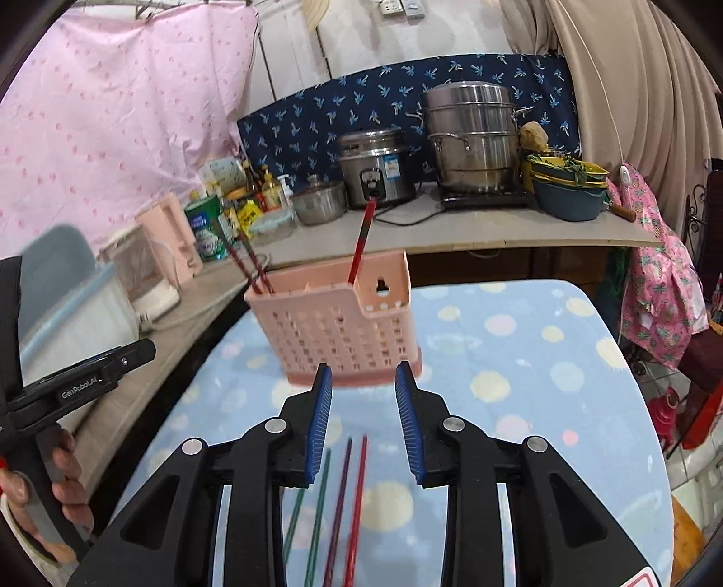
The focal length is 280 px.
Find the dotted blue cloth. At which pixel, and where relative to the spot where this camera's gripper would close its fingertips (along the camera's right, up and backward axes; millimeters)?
(520, 361), offset (196, -37, -180)

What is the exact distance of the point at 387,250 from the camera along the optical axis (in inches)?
23.52

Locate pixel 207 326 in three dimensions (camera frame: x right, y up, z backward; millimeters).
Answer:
(-298, -44, -474)

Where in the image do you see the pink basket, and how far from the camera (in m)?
(334, 325), 0.299 m

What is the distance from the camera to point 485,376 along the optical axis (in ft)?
1.007

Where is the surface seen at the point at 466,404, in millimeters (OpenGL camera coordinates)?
(115, -112, -283)

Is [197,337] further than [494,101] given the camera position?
No

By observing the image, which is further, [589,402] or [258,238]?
[258,238]

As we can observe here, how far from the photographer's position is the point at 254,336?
0.492 meters

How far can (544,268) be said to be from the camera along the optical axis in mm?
664

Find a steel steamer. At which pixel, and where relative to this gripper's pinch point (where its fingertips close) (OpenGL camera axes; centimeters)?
(470,140), offset (27.1, 45.4, -46.2)

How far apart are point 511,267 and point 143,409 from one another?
86.1 centimetres

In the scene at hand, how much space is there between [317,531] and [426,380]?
21.6 centimetres

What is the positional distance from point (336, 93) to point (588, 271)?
108.6 centimetres

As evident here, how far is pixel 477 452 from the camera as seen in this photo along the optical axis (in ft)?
0.204

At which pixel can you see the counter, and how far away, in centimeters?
(497, 230), 57.4 centimeters

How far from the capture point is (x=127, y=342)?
366mm

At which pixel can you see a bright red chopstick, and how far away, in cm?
(361,244), 27.3 cm

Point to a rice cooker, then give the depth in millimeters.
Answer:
[375,167], 784 millimeters

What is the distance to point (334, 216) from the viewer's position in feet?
2.875

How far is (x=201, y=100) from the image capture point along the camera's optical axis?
0.739 meters

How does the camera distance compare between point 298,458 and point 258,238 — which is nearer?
point 298,458

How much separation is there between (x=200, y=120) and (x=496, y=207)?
3.686 feet
